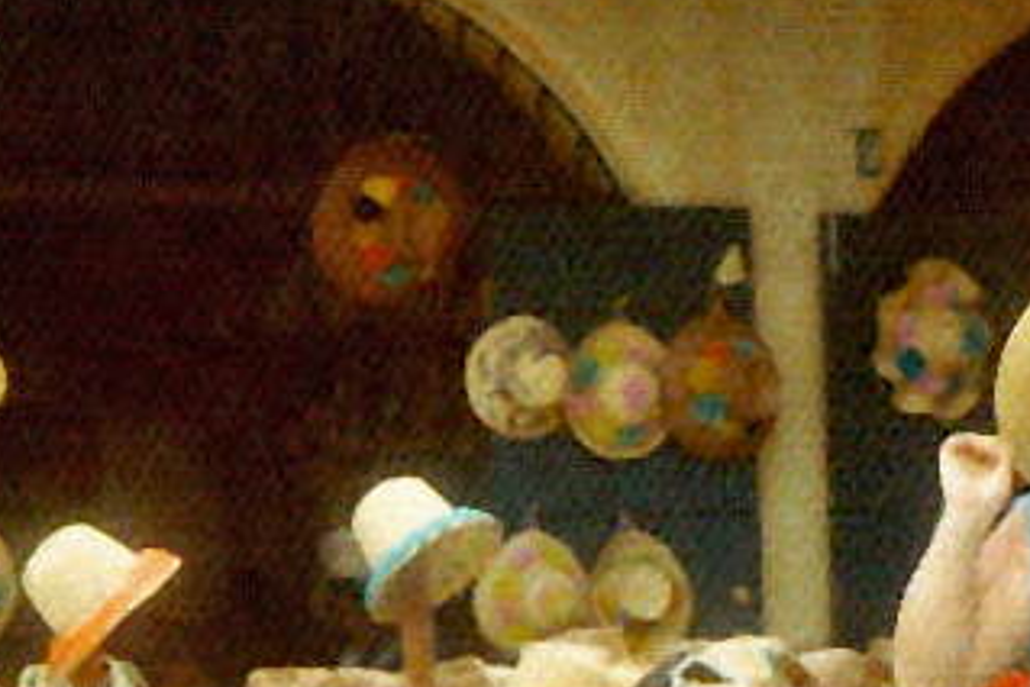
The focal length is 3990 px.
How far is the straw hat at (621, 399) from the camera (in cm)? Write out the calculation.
Edge pixels: (615, 319), (615, 463)
True size ≈ 37.0 cm
Size in pixels = 463 - 319 = 144 px
Distance = focal length * true size / size in pixels = 3990 * 37.0 / 144 = 1025.2 cm
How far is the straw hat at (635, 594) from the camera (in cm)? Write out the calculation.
Edge pixels: (639, 529), (639, 648)
True size ≈ 30.9 cm
Size in pixels = 648 - 529 = 119 px
Distance = focal length * true size / size in pixels = 3990 * 30.9 / 119 = 1036.1 cm
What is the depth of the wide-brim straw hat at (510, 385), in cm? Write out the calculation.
Edge pixels: (517, 314), (517, 441)
True size ≈ 32.5 cm
Size in pixels = 441 - 314 = 127 px
Distance = focal length * true size / size in pixels = 3990 * 32.5 / 127 = 1021.1 cm
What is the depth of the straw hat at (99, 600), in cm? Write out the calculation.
Edge pixels: (173, 552), (51, 675)
True size ≈ 25.5 cm
Size in pixels = sqrt((173 - 51)^2 + (675 - 552)^2) = 173 px
Distance = focal length * true size / size in pixels = 3990 * 25.5 / 173 = 588.1 cm
